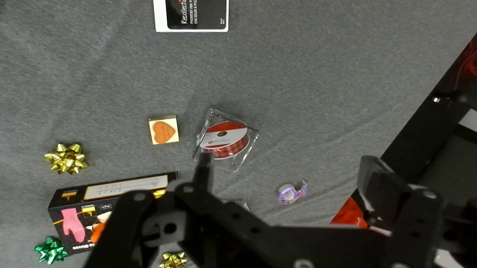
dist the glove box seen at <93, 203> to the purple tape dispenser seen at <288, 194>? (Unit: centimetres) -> 44.9
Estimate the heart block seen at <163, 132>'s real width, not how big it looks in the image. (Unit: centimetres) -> 5.2
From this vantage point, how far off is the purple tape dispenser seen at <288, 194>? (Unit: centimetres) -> 71.0
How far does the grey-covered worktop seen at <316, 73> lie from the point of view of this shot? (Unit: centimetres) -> 58.1
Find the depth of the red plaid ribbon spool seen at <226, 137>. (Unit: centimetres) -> 50.6
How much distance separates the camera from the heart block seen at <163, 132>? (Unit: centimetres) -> 53.0
